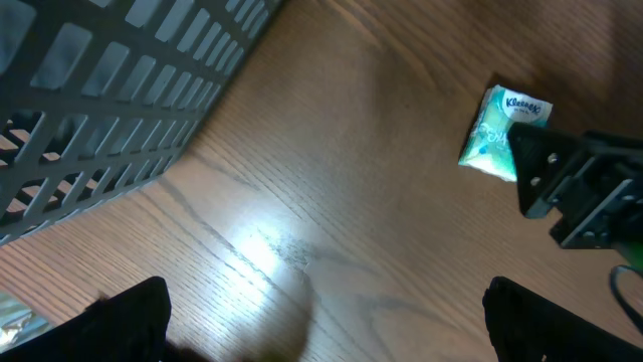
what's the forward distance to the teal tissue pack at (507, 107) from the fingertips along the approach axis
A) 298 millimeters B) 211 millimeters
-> B
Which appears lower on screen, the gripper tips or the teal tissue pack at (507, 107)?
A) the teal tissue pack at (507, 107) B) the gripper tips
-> B
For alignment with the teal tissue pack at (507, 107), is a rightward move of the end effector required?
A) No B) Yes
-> B
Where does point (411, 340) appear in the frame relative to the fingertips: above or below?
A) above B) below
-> B
